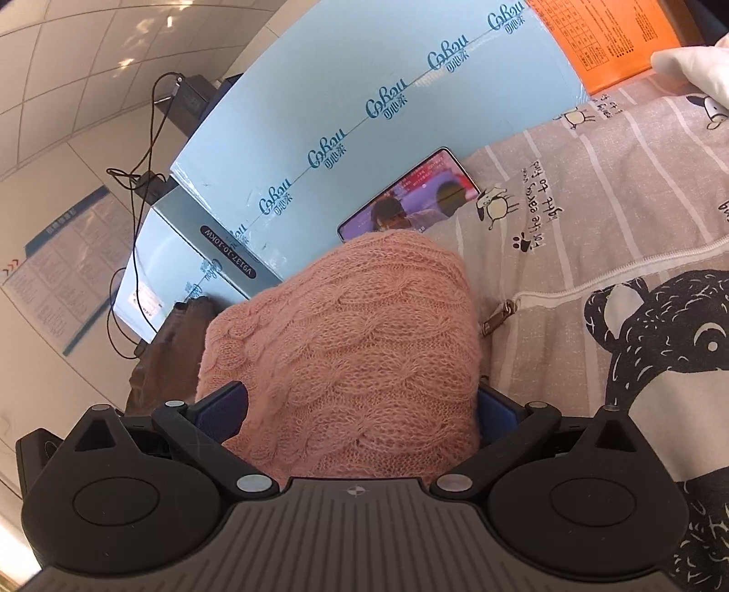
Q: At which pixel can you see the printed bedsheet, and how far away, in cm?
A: (614, 191), 16.7 cm
